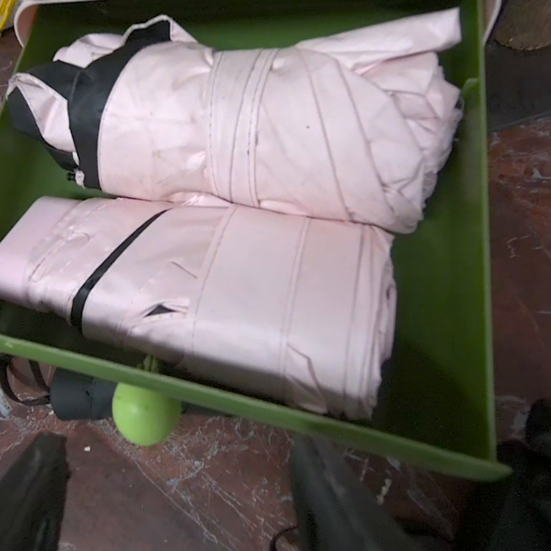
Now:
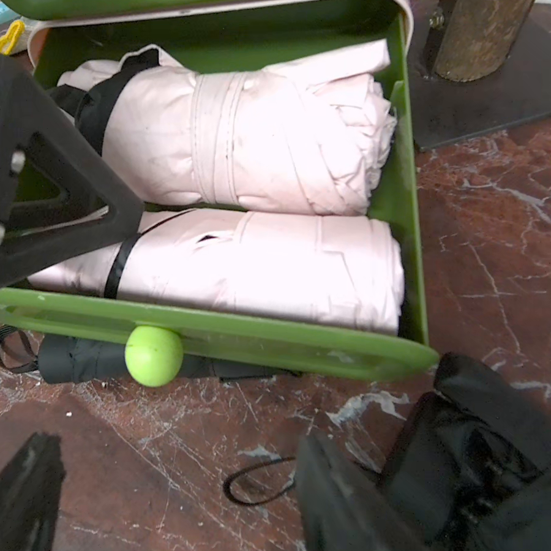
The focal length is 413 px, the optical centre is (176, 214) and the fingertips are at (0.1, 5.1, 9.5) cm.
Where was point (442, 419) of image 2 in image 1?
[541, 485]
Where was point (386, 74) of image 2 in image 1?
[453, 53]
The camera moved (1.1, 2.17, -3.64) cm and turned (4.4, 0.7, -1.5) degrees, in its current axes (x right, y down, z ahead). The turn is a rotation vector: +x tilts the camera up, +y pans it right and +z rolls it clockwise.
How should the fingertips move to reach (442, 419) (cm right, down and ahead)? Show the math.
Same point in image 1: (541, 485)
Lens distortion: small
Corrected for the turn = (541, 485) rotated by (-4.4, -0.7, 1.5) degrees = (544, 540)
Parallax in y = 540 − 419 = 121 px
Pixels from centre = 540 − 214 = 326 px
Depth = (focal length × move down − pixels from centre × move ahead) / parallax = (413 × 2.17 − 326 × (-3.64)) / 121 = (896.21 − (-1186.64)) / 121 = 2082.85 / 121 = 17.2 cm
Right of the camera ≈ 11.1 cm
Down from the camera ≈ 8.0 cm
Offset = (right, down, depth) − fingertips = (11.1, 8.0, 17.2) − (0.1, 5.1, 9.5) = (11.0, 2.9, 7.7) cm
Is that point where the fingertips would close? no
